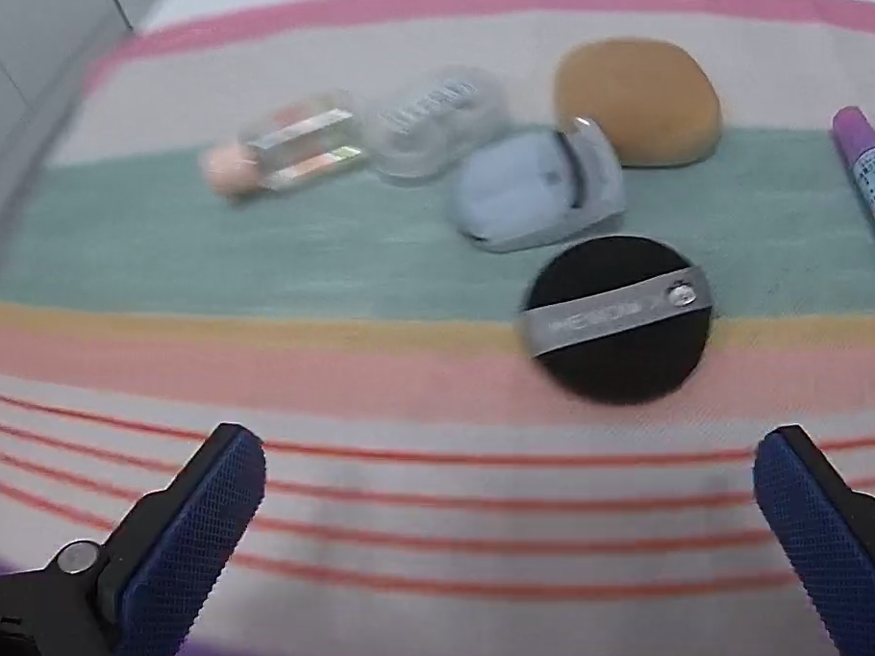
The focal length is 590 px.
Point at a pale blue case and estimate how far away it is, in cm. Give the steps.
Pixel: (536, 188)
Edge pixels: (449, 204), (621, 170)
Span in pixels = sqrt((621 - 449)^2 + (204 - 170)^2) = 175 px
True span ≈ 5.8 cm
Depth = focal length * true span / span in pixels = 590 * 5.8 / 175 = 19.6 cm
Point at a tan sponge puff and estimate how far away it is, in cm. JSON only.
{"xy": [637, 100], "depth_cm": 21.0}
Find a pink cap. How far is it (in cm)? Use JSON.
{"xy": [233, 169], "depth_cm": 20.2}
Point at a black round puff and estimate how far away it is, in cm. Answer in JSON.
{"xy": [618, 317], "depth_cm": 16.5}
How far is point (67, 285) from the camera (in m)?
0.202
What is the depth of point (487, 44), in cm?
25.9
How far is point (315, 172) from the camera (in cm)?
21.6
